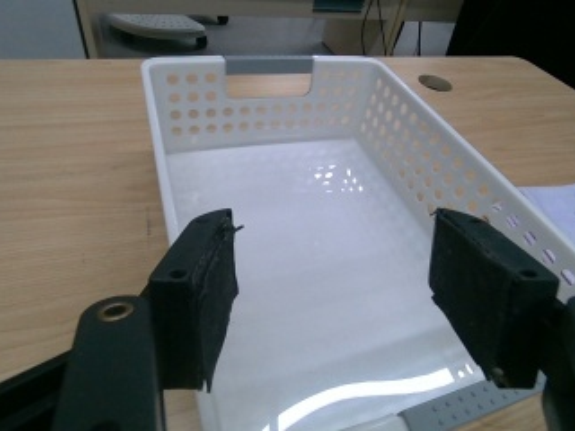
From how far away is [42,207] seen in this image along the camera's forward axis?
0.29 m

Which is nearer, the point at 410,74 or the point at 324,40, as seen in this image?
the point at 410,74

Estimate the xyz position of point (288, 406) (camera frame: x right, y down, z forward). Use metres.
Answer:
(0.001, 0.104, 0.211)

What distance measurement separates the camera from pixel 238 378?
0.717 ft

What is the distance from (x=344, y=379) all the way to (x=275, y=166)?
198 mm

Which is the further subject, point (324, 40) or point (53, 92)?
point (324, 40)

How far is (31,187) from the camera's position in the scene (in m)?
0.30

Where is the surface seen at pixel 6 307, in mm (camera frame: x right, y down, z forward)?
(-167, 55, 232)

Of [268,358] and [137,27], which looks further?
[137,27]

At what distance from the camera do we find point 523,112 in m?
0.52

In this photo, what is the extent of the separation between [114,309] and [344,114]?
0.35m

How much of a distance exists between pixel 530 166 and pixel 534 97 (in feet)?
0.66

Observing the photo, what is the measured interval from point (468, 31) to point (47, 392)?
1629 mm

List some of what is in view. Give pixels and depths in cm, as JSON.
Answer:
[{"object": "basket", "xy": [478, 162], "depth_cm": 26.2}]

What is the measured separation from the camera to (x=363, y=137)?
0.39m

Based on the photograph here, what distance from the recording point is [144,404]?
0.157ft

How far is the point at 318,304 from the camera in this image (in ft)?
0.85

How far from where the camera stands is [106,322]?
6.3 centimetres
